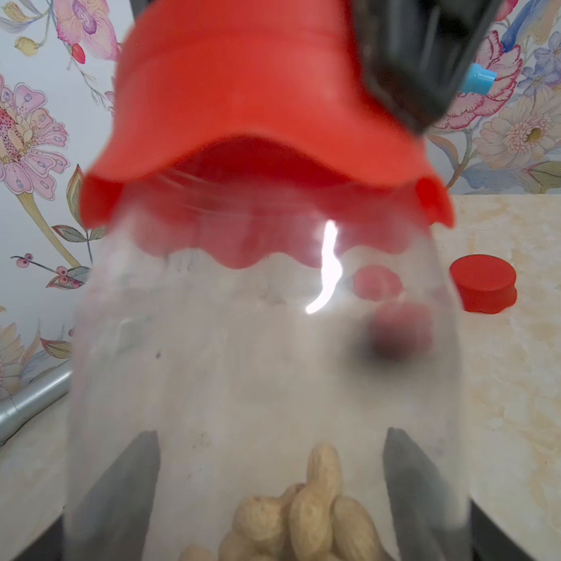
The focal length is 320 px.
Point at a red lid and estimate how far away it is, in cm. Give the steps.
Position in the image: (482, 275)
Opposite edges: (483, 255), (483, 312)
Apparent size = 312 - 255 = 57 px
Actual size ~ 6.8 cm
Depth = focal length * actual size / apparent size = 320 * 6.8 / 57 = 38.2 cm
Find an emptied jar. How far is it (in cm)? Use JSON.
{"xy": [223, 485], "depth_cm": 13.5}
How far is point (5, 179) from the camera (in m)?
0.382
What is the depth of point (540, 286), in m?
0.365
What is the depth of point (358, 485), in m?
0.071
